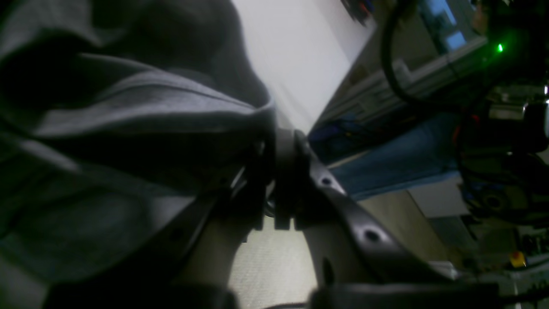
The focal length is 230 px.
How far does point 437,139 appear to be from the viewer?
2.204 ft

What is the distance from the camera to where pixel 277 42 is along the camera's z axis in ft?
1.162

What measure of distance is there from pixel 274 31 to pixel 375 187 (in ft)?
2.070

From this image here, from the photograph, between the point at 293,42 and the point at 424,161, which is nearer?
the point at 293,42

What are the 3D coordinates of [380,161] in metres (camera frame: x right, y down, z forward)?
(0.337, 0.014, 0.773)

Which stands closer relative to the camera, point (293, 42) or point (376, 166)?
point (293, 42)

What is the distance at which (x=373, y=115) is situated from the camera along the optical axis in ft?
2.496

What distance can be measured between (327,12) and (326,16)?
0.066ft

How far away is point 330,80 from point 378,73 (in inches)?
12.88

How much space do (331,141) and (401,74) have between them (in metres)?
0.324

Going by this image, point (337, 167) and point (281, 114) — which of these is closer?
point (281, 114)

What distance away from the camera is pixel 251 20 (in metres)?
0.332

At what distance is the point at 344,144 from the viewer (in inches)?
34.72

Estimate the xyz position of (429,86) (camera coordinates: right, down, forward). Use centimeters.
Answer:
(43.2, -20.4, 66.8)

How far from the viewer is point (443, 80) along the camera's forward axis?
64.6cm

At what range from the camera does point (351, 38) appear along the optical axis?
0.576 meters

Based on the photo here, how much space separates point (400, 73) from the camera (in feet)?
2.241

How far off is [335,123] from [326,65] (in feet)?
1.381

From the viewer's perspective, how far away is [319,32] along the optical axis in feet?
1.524

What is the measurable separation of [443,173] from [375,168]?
0.189m

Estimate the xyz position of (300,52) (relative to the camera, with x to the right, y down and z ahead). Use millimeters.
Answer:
(36, -176, 390)
